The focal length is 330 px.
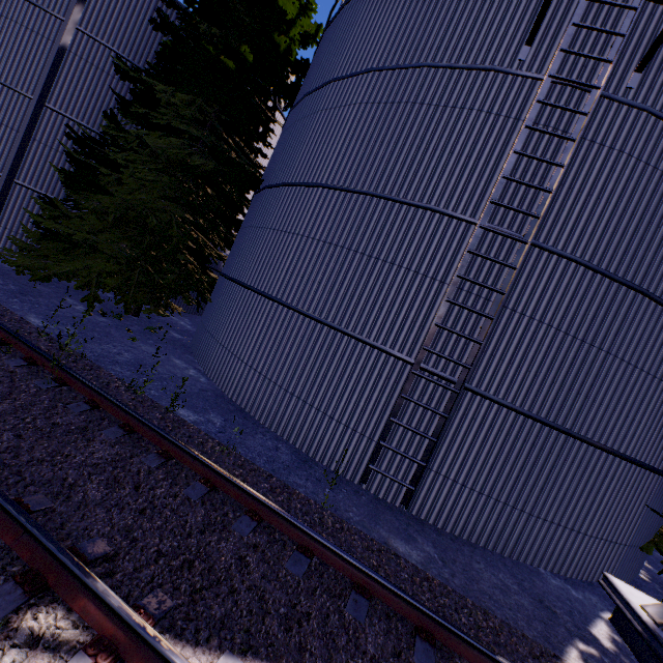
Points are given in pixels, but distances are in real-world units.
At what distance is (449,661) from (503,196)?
285 inches

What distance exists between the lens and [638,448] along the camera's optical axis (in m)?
6.96

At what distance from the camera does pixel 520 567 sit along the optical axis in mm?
6500

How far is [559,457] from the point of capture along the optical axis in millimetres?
6598

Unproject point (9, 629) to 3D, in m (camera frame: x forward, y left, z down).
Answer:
(2.22, 2.15, 1.99)

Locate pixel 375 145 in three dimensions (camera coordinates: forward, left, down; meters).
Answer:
(7.74, -1.03, -4.34)

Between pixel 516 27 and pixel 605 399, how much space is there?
7.78 meters

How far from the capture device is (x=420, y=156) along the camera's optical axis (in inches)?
284

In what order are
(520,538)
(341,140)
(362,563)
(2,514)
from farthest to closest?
(341,140), (520,538), (362,563), (2,514)

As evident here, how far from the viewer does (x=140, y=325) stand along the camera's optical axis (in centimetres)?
1152

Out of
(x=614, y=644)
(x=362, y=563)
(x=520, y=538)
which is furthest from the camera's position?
(x=520, y=538)

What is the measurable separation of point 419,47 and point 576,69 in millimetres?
3343

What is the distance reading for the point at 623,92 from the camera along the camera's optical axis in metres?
6.35

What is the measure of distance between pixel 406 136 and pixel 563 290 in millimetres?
4644

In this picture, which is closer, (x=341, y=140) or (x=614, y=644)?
(x=614, y=644)

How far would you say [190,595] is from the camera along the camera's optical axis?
117 inches

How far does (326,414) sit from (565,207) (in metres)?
6.32

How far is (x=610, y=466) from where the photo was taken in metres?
6.84

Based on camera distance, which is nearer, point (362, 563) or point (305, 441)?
point (362, 563)

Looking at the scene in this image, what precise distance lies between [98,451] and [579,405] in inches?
324

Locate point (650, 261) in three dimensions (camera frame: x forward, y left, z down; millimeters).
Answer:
(6449, -6197, -1360)

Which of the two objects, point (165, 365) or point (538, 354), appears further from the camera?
point (165, 365)

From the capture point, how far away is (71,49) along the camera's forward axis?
12.5m
